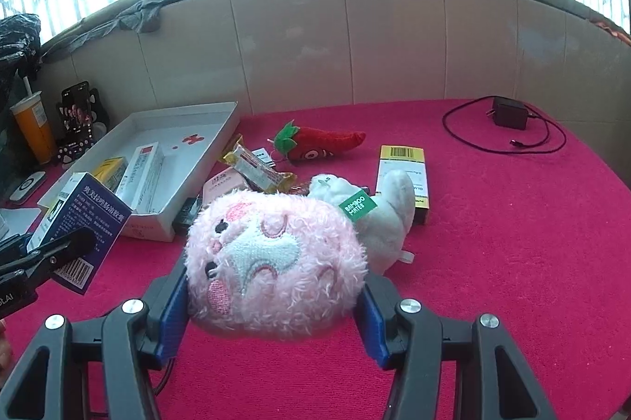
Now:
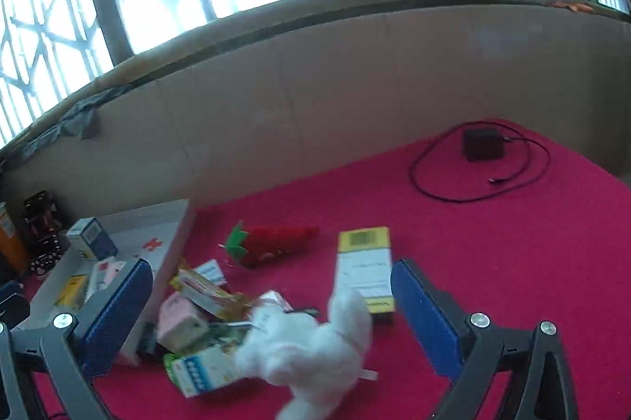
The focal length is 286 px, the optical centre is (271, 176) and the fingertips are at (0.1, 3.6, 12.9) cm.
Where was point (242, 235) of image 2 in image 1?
[293, 130]
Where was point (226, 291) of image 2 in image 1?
[277, 171]
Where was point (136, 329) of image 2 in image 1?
[178, 201]
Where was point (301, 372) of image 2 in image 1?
[356, 228]
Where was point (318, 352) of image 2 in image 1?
[374, 213]
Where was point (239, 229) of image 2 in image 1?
[291, 125]
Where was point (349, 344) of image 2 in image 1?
[398, 217]
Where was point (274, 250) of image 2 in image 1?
[320, 149]
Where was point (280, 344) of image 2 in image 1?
[342, 197]
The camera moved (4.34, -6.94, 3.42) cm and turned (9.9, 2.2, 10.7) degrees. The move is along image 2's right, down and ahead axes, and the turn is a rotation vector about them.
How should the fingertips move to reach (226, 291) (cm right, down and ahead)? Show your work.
Same point in image 1: (277, 171)
Lens distortion: too large to triangulate
Estimated depth ~ 28.9 cm
Right of the camera ~ -4.8 cm
Down from the camera ~ 12.5 cm
Offset = (right, down, depth) - fingertips = (-4.8, 12.5, 28.9) - (0.1, 3.6, 12.9) = (-4.9, 8.9, 16.0) cm
Between the fingers? no
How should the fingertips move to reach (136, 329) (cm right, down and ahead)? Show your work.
Same point in image 1: (178, 201)
Lens distortion: too large to triangulate
Estimated depth ~ 25.5 cm
Right of the camera ~ -14.7 cm
Down from the camera ~ 16.8 cm
Offset = (right, down, depth) - fingertips = (-14.7, 16.8, 25.5) - (0.1, 3.6, 12.9) = (-14.8, 13.2, 12.6) cm
Between the fingers? no
